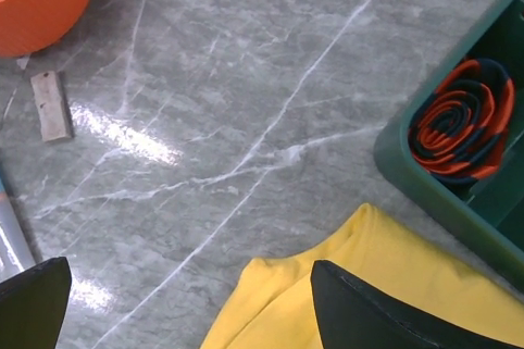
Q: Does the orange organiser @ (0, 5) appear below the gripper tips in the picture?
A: No.
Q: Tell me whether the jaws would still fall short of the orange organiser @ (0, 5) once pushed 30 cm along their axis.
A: No.
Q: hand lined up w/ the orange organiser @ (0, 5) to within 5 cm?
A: No.
